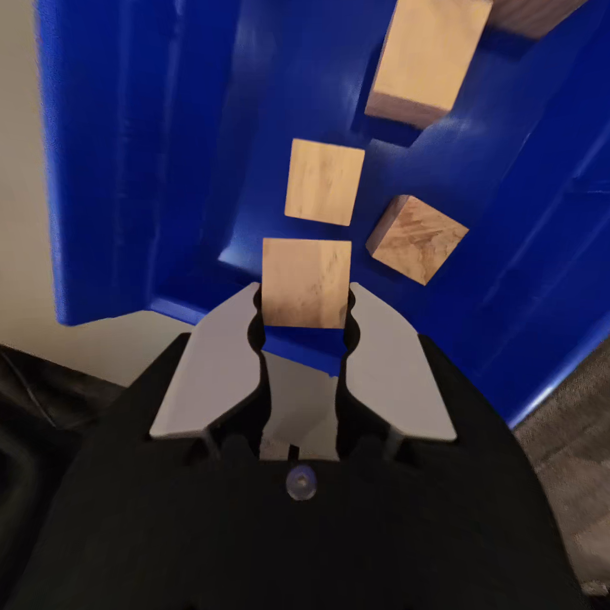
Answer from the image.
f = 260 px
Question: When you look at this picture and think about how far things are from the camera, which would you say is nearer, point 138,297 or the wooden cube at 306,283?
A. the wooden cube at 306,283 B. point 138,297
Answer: A

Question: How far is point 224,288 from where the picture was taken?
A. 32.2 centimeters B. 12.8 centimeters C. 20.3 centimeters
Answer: C

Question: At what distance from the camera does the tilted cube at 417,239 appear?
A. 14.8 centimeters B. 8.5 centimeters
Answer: A

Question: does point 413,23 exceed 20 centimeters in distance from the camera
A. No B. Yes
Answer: A

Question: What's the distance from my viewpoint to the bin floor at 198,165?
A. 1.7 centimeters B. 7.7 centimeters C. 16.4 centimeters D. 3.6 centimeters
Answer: C

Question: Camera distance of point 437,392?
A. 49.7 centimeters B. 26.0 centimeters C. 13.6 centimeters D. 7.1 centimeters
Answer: D

